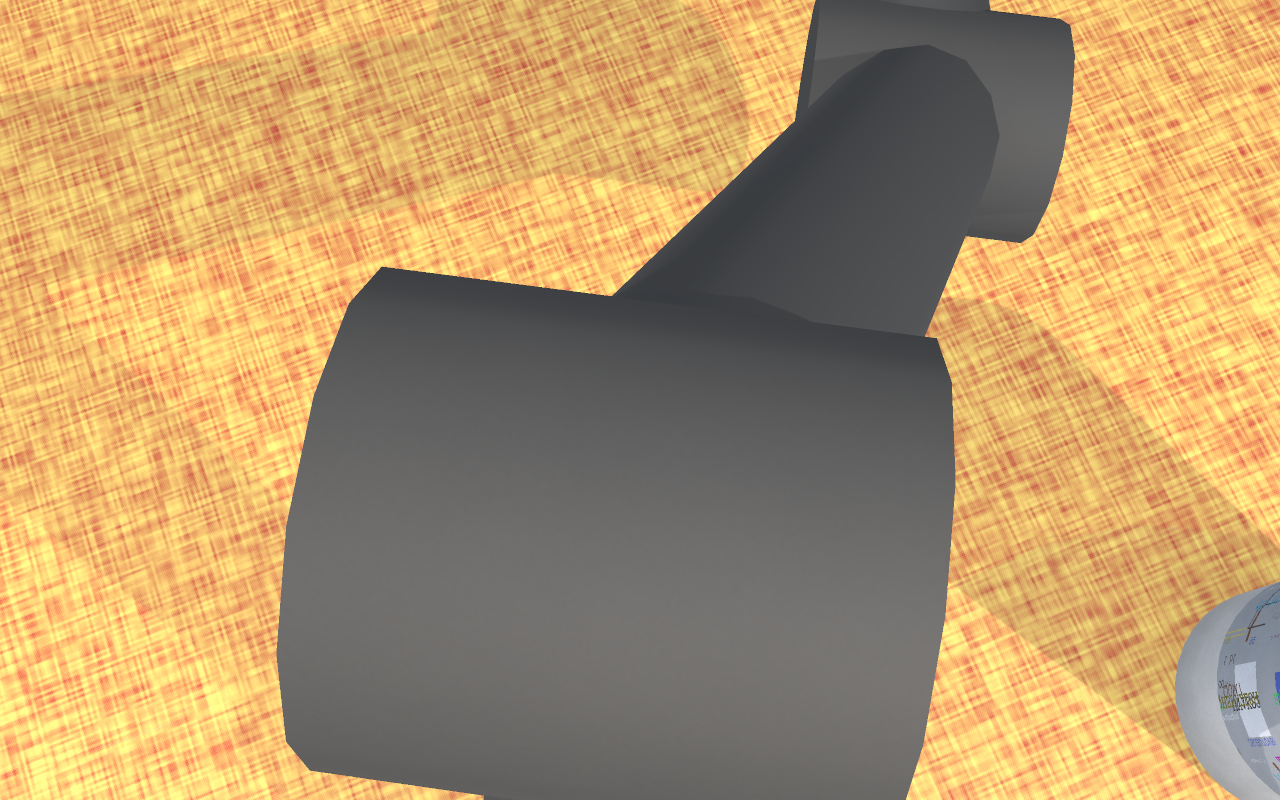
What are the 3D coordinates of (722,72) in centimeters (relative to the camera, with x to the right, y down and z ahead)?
(3.7, -14.7, 60.2)

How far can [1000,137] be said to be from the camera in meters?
0.384

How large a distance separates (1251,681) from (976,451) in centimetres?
13.9

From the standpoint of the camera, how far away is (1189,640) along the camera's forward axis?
0.528 metres

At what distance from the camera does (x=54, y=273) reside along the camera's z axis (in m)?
0.575

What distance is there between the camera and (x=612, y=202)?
0.584 m

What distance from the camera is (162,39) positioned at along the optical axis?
23.87 inches

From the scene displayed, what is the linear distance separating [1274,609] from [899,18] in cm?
24.3

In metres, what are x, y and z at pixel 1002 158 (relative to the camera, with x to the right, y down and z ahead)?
(0.105, -0.070, 0.386)

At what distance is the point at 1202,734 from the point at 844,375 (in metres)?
0.413

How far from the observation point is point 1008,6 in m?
0.611

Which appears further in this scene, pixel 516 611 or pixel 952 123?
pixel 952 123

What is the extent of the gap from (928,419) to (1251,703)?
0.365 meters

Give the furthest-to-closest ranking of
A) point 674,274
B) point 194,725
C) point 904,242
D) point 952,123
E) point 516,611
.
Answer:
point 194,725, point 952,123, point 904,242, point 674,274, point 516,611

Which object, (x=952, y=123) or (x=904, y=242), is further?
(x=952, y=123)

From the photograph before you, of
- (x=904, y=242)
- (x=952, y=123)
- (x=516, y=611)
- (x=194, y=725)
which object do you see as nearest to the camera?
(x=516, y=611)

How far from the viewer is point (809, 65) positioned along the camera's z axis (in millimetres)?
407

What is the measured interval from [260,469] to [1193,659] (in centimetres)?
37.7

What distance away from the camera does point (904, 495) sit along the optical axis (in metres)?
0.151

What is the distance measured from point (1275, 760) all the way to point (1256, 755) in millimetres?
12

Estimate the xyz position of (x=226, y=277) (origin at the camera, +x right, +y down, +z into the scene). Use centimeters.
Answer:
(-17.7, -5.3, 57.5)

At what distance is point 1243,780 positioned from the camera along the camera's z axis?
493mm
